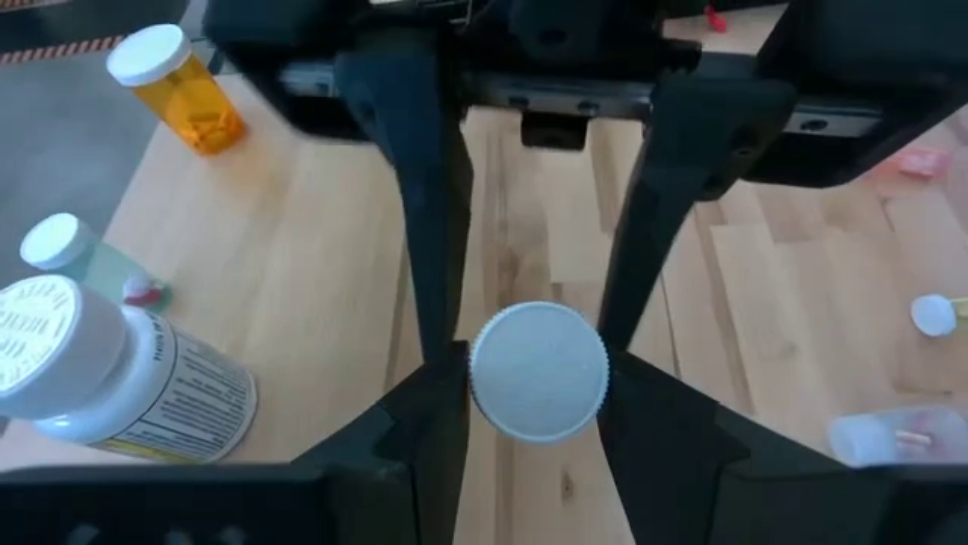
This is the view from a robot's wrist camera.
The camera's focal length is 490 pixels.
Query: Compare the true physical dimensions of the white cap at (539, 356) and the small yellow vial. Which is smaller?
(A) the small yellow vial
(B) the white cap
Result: B
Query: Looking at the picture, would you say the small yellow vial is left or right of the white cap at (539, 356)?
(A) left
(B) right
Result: A
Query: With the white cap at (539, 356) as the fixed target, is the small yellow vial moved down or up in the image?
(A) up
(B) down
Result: B
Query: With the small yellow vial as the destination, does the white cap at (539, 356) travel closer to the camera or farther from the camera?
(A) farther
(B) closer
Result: A
